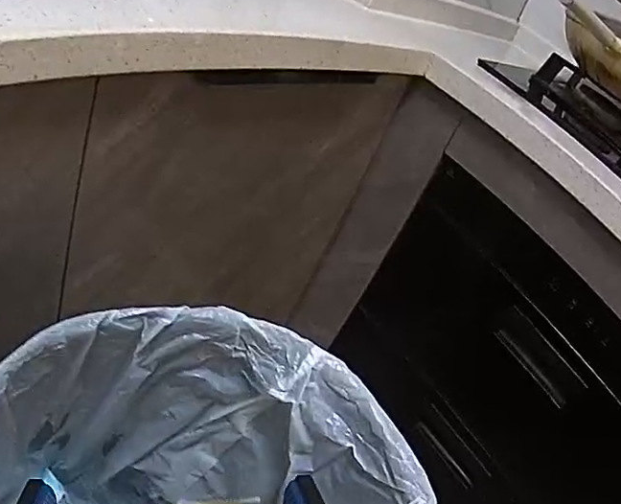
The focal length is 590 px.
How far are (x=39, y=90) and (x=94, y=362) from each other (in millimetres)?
266

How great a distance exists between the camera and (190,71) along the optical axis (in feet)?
1.798

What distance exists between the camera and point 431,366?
0.954 metres

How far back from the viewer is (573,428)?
79.2cm

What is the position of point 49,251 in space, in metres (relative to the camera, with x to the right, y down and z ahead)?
(-0.269, -0.005, 0.572)

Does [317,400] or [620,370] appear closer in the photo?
[317,400]

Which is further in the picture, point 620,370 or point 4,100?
point 620,370

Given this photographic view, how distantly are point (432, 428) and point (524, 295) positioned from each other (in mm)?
305

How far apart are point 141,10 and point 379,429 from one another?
1.390 feet

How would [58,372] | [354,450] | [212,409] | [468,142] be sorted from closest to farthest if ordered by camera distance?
[58,372] → [354,450] → [212,409] → [468,142]

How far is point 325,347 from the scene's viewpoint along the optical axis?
1.113 meters

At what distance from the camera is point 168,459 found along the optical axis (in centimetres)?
39.3

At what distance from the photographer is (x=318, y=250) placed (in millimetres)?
1011

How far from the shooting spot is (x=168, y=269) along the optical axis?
748 millimetres

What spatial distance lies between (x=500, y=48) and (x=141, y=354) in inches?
42.46

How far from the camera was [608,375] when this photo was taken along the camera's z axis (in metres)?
0.742

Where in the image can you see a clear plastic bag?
(367,443)

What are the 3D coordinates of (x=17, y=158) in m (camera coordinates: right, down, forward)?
(-0.251, -0.089, 0.469)
